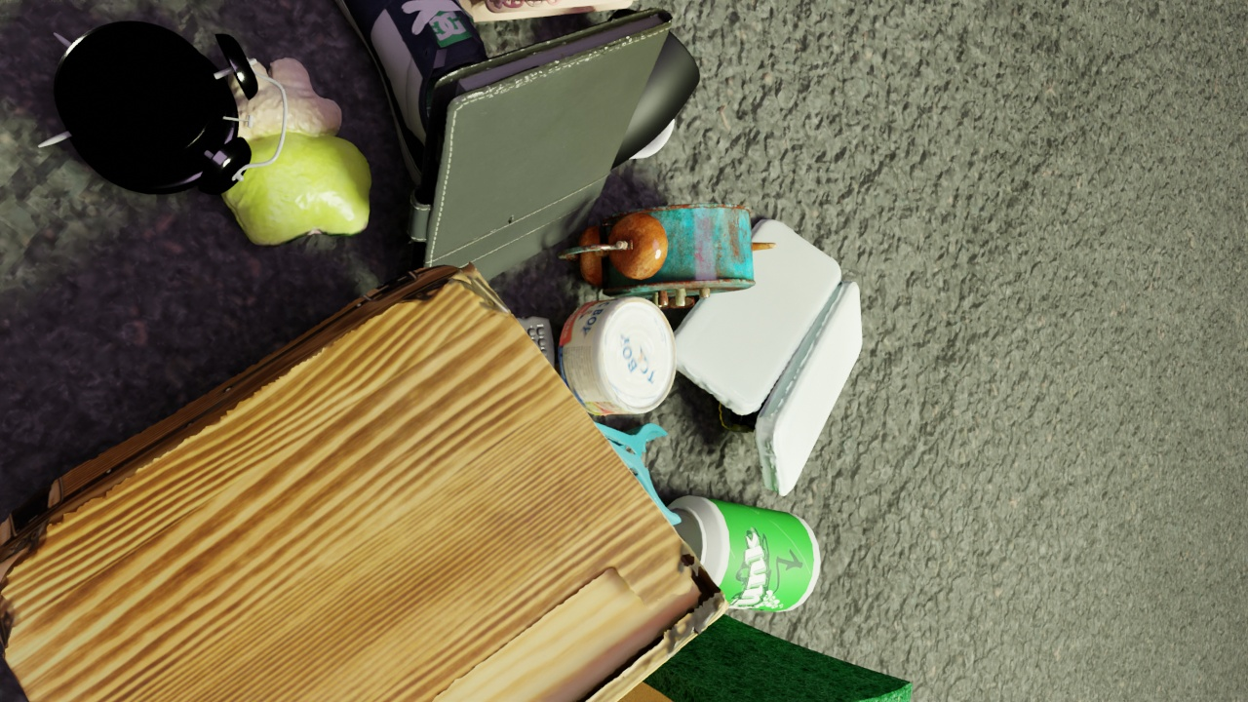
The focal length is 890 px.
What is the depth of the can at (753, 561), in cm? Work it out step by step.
Opposite edges: (676, 530), (820, 557)
Physical size ≈ 12.5 cm
Size in the image = √((820 − 676)² + (557 − 530)²) = 147 px
Distance from the camera = focal length × physical size ÷ size in the image = 890 × 12.5 ÷ 147 = 75.7 cm
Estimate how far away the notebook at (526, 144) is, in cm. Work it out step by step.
Opposite edges: (665, 12), (425, 266)
Physical size ≈ 22.4 cm
Size in the image = √((665 − 425)² + (266 − 12)²) = 349 px
Distance from the camera = focal length × physical size ÷ size in the image = 890 × 22.4 ÷ 349 = 57.1 cm
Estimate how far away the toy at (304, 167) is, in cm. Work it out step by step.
Opposite edges: (282, 58), (282, 244)
Physical size ≈ 11.5 cm
Size in the image = 244 − 58 = 186 px
Distance from the camera = focal length × physical size ÷ size in the image = 890 × 11.5 ÷ 186 = 55.0 cm
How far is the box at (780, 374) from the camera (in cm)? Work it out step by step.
Opposite edges: (759, 220), (783, 495)
Physical size ≈ 23.9 cm
Size in the image = √((783 − 759)² + (495 − 220)²) = 276 px
Distance from the camera = focal length × physical size ÷ size in the image = 890 × 23.9 ÷ 276 = 77.1 cm
